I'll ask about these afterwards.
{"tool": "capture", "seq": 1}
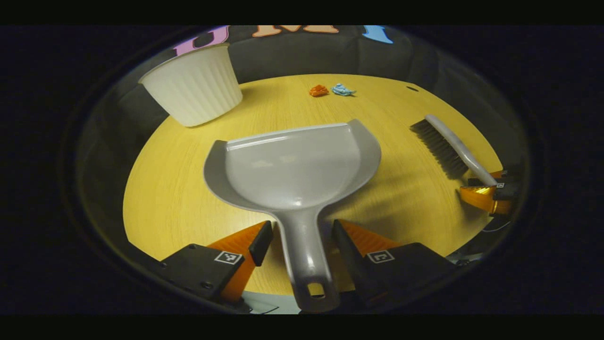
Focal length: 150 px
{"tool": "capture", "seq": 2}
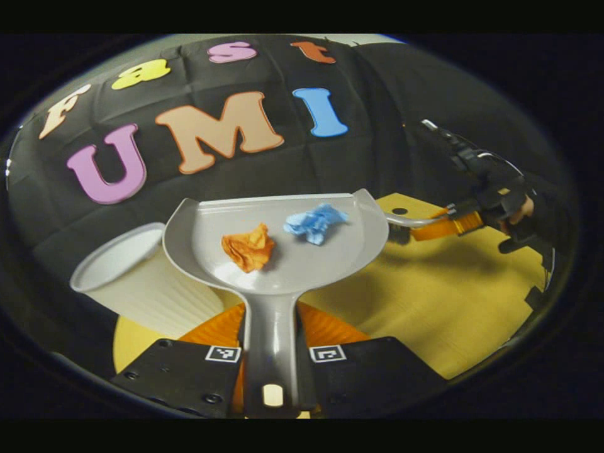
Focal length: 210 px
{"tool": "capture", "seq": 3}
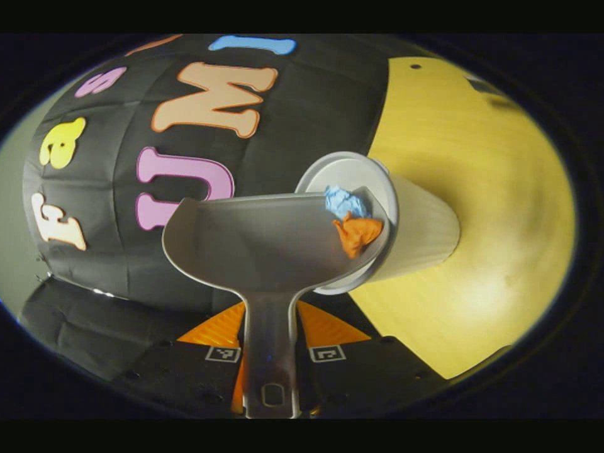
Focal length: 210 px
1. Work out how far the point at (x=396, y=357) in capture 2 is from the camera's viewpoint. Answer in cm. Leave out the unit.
6.1
